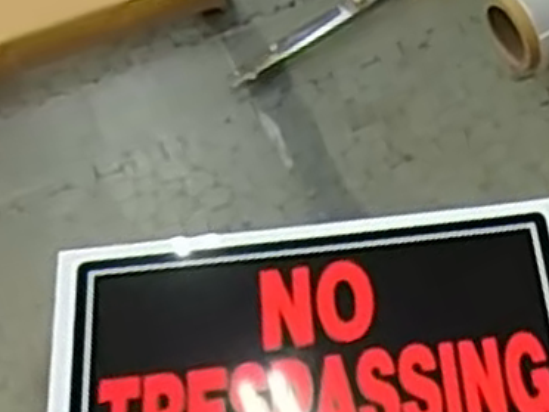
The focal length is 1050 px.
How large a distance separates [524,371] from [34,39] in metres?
0.46

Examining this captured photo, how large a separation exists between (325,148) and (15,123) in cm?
23.7

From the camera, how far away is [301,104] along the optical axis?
31.98 inches

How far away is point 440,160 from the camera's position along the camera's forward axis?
2.527 feet

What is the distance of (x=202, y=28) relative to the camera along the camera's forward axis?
0.87 m

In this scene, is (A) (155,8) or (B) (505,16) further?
(A) (155,8)

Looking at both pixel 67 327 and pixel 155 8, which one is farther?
pixel 155 8

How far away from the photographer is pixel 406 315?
69.8 centimetres

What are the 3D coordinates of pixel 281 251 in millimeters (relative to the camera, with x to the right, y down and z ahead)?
(5, 32, 738)

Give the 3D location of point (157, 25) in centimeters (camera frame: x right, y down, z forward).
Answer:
(-9.4, -14.6, 87.4)

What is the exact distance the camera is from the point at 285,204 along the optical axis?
76.4cm

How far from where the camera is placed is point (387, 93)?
0.81 meters

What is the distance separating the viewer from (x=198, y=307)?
0.98m

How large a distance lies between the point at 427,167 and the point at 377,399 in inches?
7.42

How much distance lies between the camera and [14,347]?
2.381ft

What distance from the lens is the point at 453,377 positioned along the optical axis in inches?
26.28

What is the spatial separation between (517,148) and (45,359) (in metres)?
0.36

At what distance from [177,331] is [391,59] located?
1.078ft

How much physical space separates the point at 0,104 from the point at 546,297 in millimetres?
439

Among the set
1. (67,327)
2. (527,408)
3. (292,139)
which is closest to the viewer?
(527,408)

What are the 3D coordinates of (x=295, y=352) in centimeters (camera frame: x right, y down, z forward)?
(1.4, 9.7, 69.5)

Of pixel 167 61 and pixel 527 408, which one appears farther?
pixel 167 61

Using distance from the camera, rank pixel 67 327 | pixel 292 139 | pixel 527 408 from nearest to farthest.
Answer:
pixel 527 408, pixel 67 327, pixel 292 139
